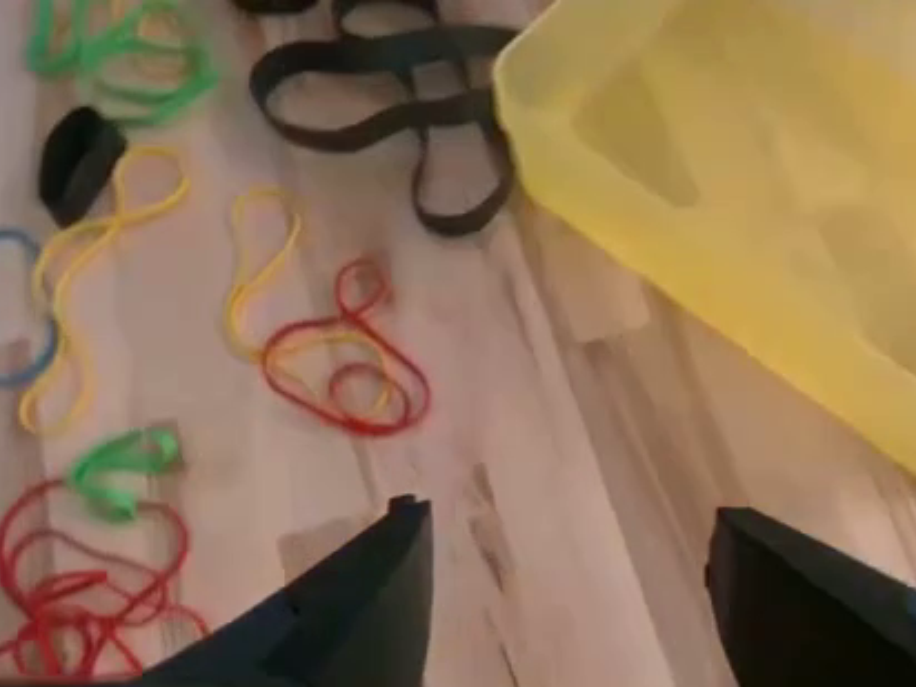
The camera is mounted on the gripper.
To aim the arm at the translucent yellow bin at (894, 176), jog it 17 centimeters to the right and 4 centimeters up.
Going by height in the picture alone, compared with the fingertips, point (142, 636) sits lower.
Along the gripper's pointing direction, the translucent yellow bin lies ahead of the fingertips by 26 centimeters.
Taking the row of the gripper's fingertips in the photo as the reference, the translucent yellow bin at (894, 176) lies above it.
